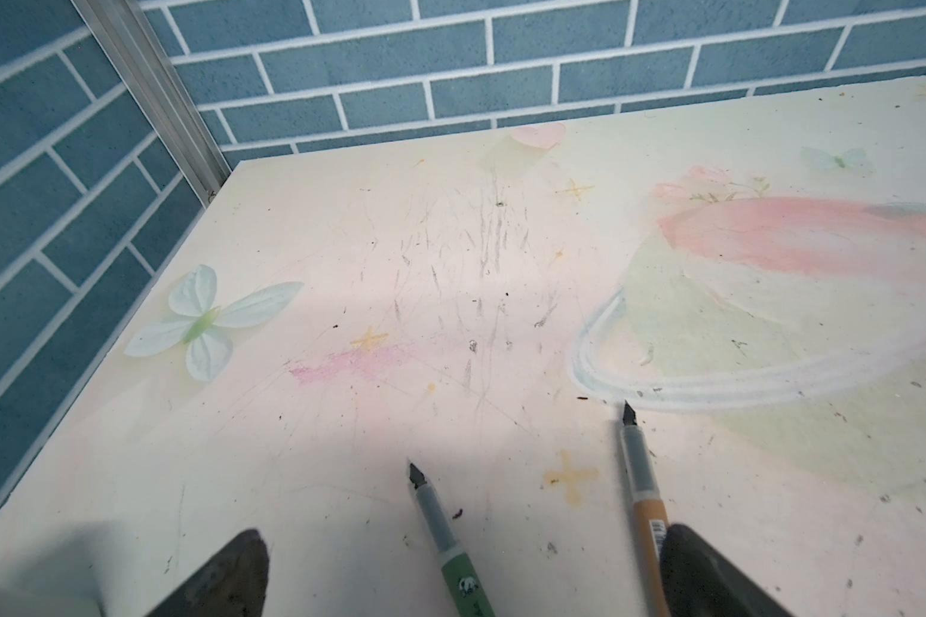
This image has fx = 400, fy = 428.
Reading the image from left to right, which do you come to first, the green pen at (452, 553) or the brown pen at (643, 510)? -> The green pen.
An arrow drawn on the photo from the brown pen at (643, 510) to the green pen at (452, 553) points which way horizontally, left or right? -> Left.
